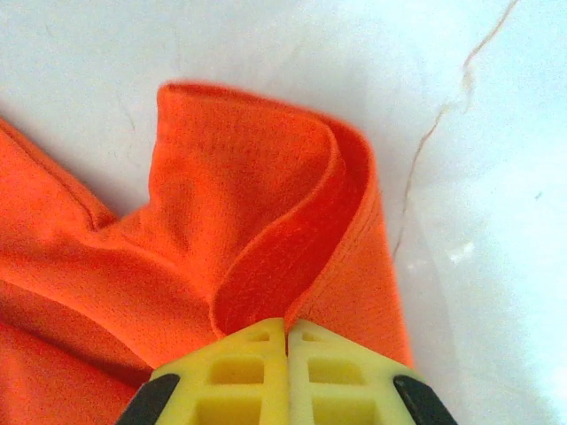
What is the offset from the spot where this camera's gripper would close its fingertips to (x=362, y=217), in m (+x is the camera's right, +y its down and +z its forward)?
(0.024, -0.032, 0.014)

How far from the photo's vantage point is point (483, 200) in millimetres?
116

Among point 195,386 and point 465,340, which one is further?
point 465,340

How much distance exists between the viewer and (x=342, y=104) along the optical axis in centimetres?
11.1

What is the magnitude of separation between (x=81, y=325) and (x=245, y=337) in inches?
3.47

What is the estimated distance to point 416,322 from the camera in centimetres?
13.1

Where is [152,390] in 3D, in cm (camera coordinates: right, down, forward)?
(-2.2, 3.1, 6.0)

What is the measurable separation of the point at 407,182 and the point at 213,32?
3.12 inches

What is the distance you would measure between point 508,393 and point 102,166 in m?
0.178

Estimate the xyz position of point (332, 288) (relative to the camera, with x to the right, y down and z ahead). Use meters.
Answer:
(0.015, 0.022, 0.101)

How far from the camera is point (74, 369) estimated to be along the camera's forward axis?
0.432ft

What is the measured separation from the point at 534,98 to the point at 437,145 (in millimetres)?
31

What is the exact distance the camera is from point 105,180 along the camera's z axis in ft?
0.409

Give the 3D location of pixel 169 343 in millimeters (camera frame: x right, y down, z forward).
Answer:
(-40, 47, 124)

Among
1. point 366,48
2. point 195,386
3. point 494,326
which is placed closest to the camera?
point 195,386

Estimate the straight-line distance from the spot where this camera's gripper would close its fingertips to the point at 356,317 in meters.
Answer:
0.024

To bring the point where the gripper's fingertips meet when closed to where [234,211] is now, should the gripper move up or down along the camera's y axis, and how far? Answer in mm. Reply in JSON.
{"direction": "up", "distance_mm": 34}

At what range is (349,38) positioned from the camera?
0.345ft

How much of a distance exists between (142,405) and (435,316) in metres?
0.110

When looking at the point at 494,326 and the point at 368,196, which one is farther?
the point at 494,326

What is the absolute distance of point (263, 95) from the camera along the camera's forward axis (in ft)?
0.368

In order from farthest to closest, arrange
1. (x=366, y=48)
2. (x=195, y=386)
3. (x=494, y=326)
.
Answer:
(x=494, y=326), (x=366, y=48), (x=195, y=386)

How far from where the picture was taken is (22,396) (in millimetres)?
129

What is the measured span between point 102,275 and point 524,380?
0.541ft

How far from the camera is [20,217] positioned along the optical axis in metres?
0.126

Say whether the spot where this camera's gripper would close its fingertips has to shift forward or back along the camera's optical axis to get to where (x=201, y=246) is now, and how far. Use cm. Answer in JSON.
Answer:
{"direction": "forward", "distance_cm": 2.4}

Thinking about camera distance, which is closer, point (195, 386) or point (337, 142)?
point (195, 386)
